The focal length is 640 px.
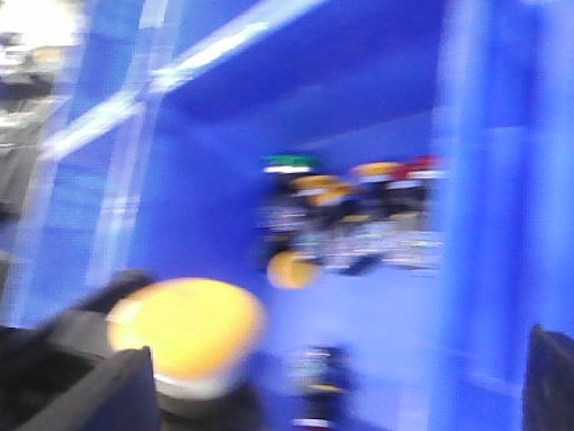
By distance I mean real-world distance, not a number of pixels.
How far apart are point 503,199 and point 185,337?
0.15m

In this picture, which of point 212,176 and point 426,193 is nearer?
point 426,193

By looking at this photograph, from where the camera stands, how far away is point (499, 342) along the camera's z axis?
255mm

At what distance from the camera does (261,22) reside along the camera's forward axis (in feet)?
1.43

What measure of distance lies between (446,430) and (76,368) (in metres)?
0.14

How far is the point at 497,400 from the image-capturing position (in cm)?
25.1

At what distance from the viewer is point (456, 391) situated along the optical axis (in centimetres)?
24.1

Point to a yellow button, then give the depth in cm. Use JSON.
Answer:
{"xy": [189, 329], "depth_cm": 19.9}

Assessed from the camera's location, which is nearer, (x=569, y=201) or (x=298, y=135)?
(x=569, y=201)

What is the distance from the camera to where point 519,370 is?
0.844 feet

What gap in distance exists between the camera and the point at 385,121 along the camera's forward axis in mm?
536

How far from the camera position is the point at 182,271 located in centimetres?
64.4

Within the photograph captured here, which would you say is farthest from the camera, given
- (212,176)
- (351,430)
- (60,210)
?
(60,210)

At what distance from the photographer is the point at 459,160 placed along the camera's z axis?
0.26m

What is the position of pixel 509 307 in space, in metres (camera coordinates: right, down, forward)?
(0.091, 0.038, 0.260)

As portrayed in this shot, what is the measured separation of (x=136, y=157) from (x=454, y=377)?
457 millimetres

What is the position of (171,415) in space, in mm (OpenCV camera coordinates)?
(-36, 62, 205)

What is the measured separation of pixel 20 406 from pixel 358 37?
289mm
